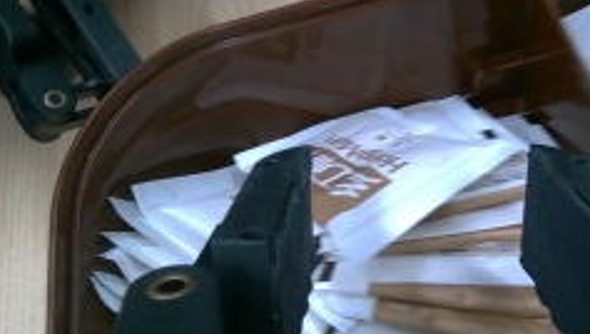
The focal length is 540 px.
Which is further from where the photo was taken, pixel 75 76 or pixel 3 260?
pixel 3 260

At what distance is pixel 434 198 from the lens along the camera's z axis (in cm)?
11.9

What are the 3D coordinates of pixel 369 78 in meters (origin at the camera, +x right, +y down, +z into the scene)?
(0.023, -0.026, 0.159)

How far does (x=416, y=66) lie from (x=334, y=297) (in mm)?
75

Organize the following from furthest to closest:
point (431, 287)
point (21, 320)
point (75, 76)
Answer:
point (21, 320)
point (75, 76)
point (431, 287)

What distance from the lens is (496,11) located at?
0.467ft

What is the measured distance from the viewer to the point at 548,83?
0.474ft

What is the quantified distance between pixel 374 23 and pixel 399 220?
5.4 cm

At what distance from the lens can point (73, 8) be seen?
158mm

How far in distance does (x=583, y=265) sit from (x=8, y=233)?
196 millimetres

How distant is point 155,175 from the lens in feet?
0.501

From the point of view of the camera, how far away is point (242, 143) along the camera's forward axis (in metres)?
0.168

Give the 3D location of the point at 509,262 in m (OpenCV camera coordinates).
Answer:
(0.048, 0.022, 0.116)

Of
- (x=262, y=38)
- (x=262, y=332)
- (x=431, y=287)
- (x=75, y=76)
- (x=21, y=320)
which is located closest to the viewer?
(x=262, y=332)

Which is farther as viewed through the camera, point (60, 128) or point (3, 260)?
point (3, 260)

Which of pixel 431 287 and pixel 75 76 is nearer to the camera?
pixel 431 287

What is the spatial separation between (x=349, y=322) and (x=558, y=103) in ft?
0.274

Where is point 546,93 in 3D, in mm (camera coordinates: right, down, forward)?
(74, -22, 150)

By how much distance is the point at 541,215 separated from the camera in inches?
3.28

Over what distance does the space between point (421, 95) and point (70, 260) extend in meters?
0.109

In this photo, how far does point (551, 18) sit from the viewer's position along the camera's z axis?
0.129 metres

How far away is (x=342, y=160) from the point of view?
0.144 meters

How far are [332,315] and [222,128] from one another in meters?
0.067
